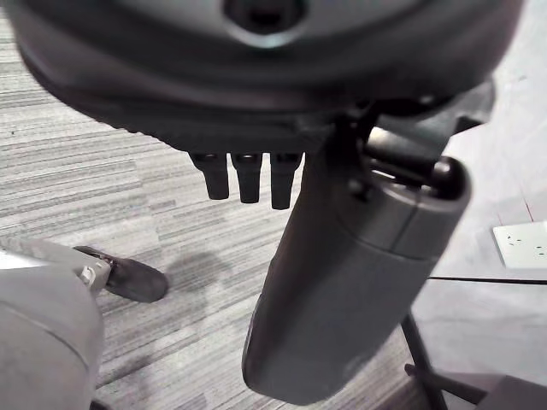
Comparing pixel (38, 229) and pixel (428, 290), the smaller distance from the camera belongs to pixel (38, 229).
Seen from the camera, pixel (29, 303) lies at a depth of 16 cm.
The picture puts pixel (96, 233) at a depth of 51 cm.
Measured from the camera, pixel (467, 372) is 63 cm away.
